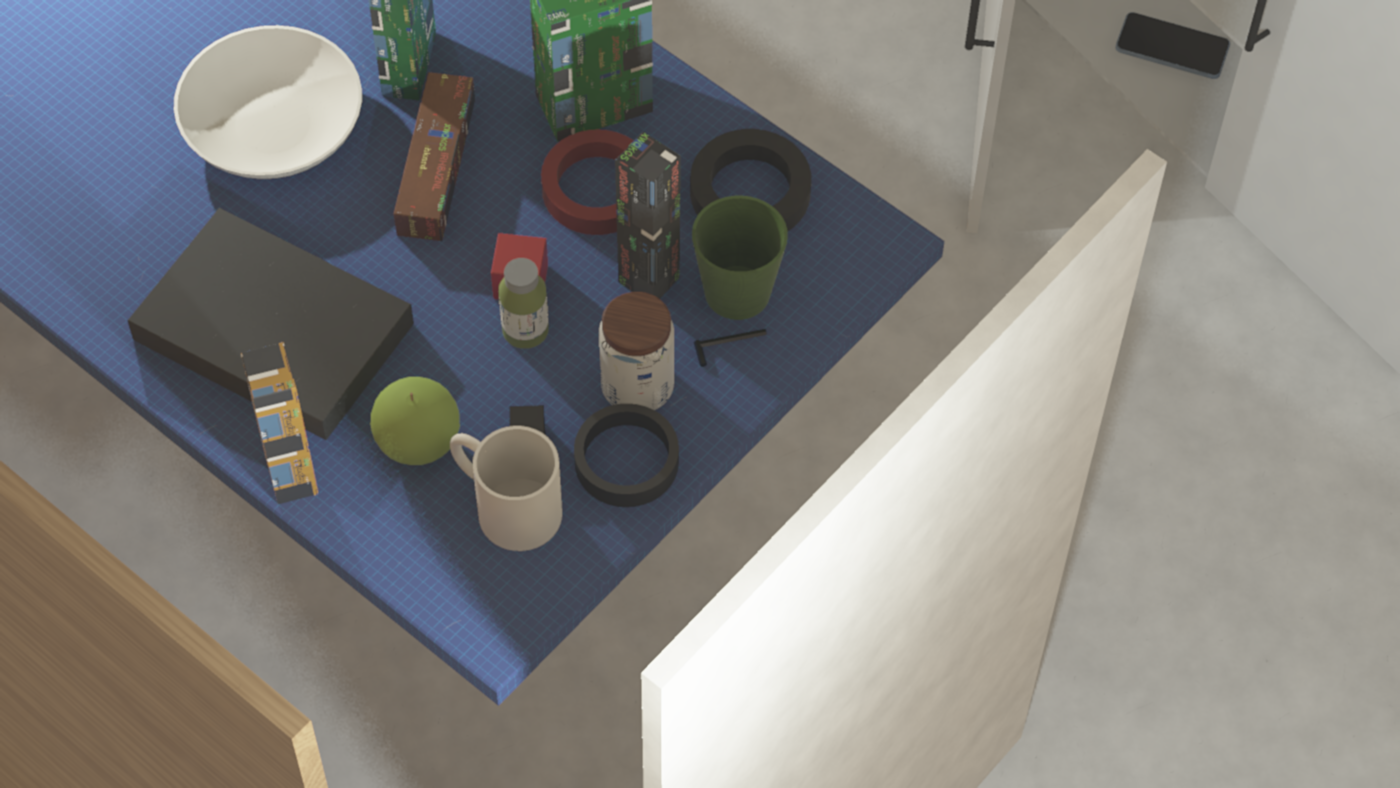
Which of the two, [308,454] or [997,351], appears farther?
[308,454]

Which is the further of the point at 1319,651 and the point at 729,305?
the point at 1319,651

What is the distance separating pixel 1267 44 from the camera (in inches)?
136.18

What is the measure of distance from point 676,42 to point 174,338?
1442mm

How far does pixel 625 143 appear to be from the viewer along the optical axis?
270.5cm

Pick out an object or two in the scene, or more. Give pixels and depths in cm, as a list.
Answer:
- jar (637, 350): 248.4 cm
- mug (514, 485): 253.2 cm

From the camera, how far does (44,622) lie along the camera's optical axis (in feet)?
7.967

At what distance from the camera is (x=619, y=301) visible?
98.71 inches

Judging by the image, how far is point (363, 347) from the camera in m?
2.571

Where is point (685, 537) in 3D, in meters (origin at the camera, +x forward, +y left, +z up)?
(3.479, 0.018, -0.175)

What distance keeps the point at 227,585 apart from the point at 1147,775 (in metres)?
1.117

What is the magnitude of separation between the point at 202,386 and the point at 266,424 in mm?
200

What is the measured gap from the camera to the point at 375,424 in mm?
2508

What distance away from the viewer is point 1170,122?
12.489 feet

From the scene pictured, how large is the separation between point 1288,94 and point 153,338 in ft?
5.050

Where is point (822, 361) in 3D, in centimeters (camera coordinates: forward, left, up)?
(260.9, -11.2, 3.0)

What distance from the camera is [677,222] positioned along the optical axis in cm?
257.2

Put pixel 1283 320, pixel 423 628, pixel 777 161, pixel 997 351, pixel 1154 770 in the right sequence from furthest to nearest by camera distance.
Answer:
1. pixel 1283 320
2. pixel 1154 770
3. pixel 777 161
4. pixel 423 628
5. pixel 997 351
